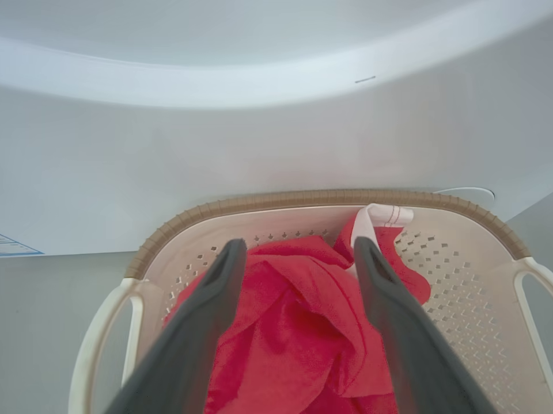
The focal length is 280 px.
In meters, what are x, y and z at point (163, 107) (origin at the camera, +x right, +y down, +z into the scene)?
(-0.059, -0.052, 0.151)

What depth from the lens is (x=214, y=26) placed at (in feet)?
0.390

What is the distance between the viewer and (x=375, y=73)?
13.1cm

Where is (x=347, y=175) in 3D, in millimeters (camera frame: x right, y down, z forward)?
(50, -23, 197)

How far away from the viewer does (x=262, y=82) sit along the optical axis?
0.141 metres

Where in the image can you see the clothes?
[300, 322]

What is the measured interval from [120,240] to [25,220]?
74mm

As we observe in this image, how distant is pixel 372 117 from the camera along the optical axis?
0.485 feet

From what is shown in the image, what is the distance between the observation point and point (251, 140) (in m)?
0.167

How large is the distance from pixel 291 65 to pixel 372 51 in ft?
0.126

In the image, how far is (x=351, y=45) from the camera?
124mm

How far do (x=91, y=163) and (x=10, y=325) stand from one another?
12.23 inches

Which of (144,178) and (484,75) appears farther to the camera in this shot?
(144,178)

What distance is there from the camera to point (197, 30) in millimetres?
120

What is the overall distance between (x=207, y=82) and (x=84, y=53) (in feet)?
0.176

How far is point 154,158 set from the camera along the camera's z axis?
176mm

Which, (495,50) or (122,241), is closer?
(495,50)

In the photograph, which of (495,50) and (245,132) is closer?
(495,50)
